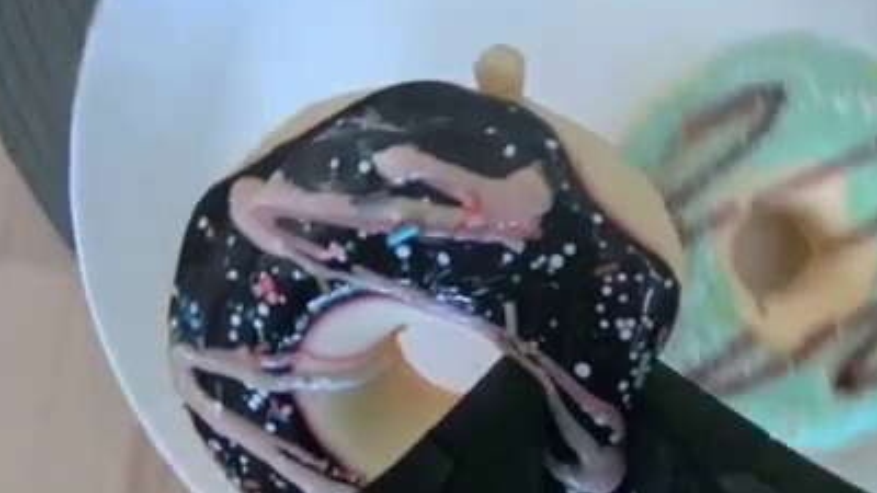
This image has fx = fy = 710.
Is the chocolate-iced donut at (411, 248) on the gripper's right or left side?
left
